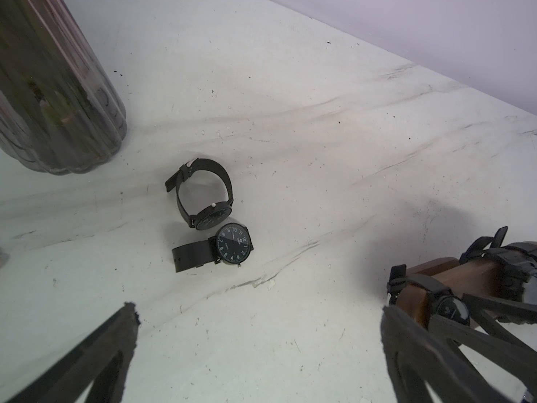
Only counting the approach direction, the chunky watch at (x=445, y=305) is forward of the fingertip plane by 0.083 m.
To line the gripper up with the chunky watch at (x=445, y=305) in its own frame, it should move 0.161 m right and 0.098 m down.
